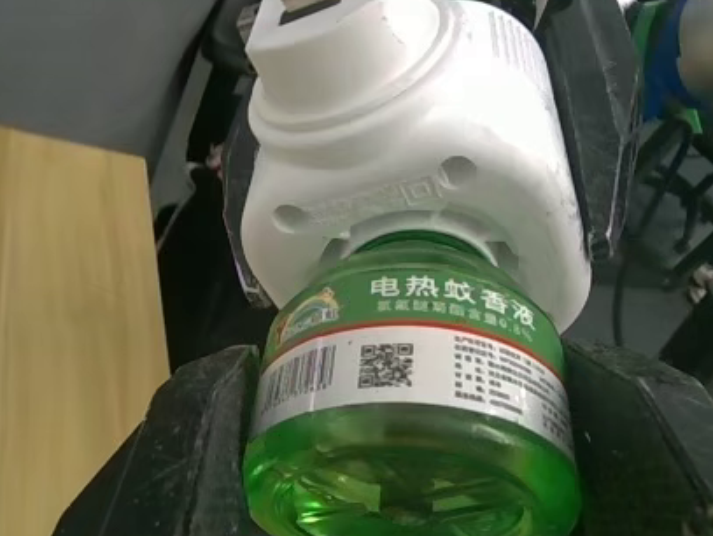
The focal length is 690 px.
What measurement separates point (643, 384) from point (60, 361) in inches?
15.75

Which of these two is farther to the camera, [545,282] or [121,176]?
[121,176]

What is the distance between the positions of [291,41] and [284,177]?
20mm

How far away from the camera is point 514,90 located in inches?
3.97

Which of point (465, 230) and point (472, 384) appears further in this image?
point (465, 230)

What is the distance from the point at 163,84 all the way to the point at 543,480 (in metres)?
0.875

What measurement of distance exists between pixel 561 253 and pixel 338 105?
40 mm

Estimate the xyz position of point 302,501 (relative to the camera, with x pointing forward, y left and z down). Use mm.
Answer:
(85, 7, 29)

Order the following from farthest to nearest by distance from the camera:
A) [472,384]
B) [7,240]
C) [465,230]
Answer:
[7,240] → [465,230] → [472,384]

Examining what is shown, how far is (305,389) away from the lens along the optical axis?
3.06 inches

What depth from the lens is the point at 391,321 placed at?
0.259ft

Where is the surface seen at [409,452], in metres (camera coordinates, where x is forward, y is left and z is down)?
(0.073, -0.006, 0.020)

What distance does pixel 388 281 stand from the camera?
0.276 feet

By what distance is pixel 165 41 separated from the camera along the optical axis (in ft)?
2.732

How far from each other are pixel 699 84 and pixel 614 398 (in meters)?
0.284

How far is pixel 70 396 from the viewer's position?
0.397 meters

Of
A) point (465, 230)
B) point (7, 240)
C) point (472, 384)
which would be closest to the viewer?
point (472, 384)

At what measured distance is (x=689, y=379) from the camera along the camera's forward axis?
7.5 centimetres

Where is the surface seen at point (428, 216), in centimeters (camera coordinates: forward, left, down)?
(10.3, -1.0, -0.8)

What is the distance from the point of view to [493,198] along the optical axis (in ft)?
0.330

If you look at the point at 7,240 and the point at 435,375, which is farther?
the point at 7,240

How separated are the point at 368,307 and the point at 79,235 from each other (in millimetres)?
465

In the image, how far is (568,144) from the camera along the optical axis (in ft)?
0.366
